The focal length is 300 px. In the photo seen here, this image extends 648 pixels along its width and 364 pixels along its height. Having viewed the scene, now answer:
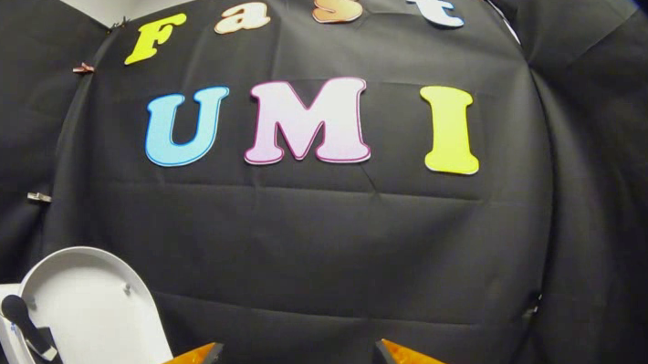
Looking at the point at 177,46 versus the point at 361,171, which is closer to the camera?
the point at 361,171

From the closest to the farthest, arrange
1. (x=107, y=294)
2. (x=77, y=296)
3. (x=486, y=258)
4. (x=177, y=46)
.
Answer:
(x=77, y=296)
(x=107, y=294)
(x=486, y=258)
(x=177, y=46)

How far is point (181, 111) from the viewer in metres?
1.02

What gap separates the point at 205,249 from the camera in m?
0.82

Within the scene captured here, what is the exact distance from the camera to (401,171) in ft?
2.72

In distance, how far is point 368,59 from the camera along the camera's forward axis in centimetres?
97.3

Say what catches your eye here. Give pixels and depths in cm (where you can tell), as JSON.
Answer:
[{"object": "black cloth wall", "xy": [303, 268], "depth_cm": 76.6}, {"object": "toilet", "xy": [12, 345]}]

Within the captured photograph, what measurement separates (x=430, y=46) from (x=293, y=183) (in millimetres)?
763

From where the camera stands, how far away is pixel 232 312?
2.436 feet

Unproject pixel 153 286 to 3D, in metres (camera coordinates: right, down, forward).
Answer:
(-0.551, 0.372, 0.797)

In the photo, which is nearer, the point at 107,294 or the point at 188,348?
the point at 107,294

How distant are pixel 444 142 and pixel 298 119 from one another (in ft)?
1.49

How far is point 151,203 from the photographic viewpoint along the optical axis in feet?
2.95

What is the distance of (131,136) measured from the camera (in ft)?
3.34

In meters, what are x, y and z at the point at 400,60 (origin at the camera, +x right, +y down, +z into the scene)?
(0.268, -0.495, 0.950)

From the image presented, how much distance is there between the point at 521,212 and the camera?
0.73 metres

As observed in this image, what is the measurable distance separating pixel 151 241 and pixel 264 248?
40.9 centimetres

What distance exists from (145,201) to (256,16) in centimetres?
104.6
